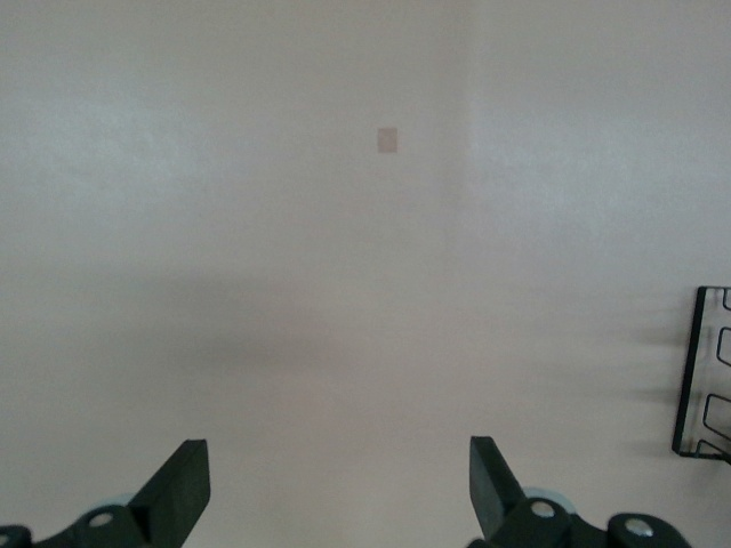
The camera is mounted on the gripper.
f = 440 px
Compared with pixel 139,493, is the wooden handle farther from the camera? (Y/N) no wooden handle in this image
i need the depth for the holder around 566 mm
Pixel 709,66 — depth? around 517 mm
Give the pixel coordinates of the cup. not in view
